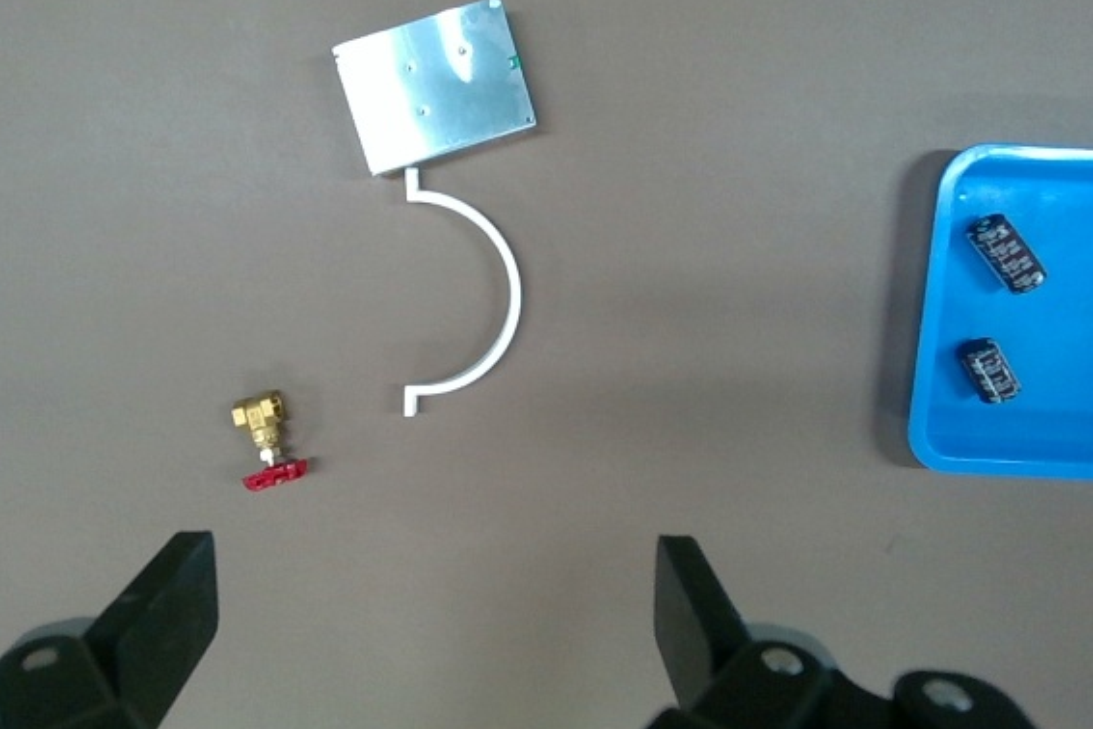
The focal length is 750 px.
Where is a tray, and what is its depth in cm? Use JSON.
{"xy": [1036, 434], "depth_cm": 62.1}
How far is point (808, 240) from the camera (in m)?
0.608
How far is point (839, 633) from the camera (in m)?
0.649
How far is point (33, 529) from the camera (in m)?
0.637
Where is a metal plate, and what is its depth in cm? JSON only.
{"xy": [434, 87], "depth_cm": 55.6}
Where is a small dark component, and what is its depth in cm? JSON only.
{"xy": [997, 238], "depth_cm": 58.4}
